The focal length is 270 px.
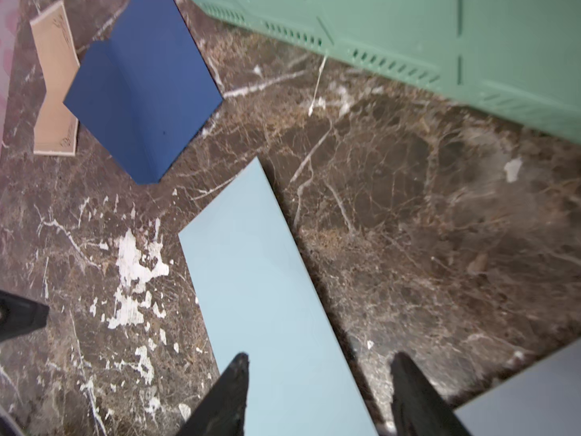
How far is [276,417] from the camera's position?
191 mm

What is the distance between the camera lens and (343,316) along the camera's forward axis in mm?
170

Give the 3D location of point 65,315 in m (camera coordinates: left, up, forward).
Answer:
(0.291, -0.119, 0.384)

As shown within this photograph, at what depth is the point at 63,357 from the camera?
37.9 cm

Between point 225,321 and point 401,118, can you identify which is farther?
point 225,321

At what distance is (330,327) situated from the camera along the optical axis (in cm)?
16.9

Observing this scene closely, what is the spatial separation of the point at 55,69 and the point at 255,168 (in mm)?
432

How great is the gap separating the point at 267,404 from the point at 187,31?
32.1cm

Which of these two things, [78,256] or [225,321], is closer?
[225,321]

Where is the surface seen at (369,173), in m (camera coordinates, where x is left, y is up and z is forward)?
(-0.051, 0.026, 0.166)

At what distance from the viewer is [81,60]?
1.344ft

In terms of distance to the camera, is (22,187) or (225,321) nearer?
(225,321)

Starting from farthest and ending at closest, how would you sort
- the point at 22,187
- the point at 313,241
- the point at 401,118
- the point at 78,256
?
the point at 22,187, the point at 78,256, the point at 313,241, the point at 401,118

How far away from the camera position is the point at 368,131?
16.8 cm

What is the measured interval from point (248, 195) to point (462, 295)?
0.155 m

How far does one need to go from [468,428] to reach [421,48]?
0.173 m

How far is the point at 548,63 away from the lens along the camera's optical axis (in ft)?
0.269

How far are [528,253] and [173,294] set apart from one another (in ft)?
0.896

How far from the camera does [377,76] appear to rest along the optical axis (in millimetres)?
167

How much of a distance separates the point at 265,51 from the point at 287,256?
0.156m

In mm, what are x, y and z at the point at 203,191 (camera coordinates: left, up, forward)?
(77, 22, 252)

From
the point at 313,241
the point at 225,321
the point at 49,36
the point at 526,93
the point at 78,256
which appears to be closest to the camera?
the point at 526,93

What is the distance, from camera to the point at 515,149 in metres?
0.124
